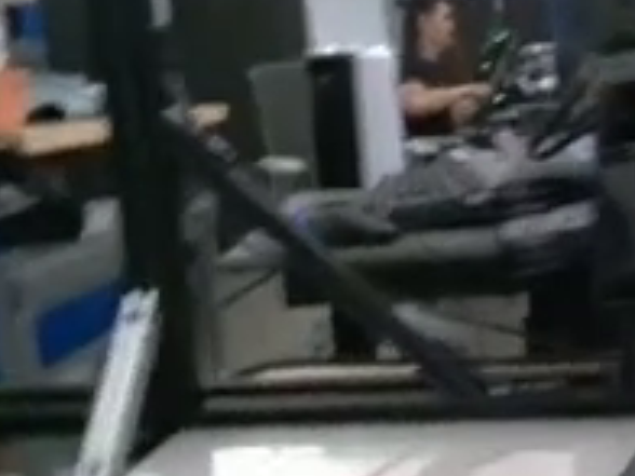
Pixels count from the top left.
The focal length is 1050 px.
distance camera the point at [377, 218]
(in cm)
126.4 centimetres.
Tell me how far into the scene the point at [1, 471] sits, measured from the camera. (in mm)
810 millimetres.
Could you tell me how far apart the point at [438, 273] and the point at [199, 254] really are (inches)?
15.2 inches.
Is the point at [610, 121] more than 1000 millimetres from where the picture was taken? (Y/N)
N.
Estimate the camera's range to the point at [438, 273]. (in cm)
116.8 centimetres.
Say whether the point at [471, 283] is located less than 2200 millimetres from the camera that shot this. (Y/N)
Y.
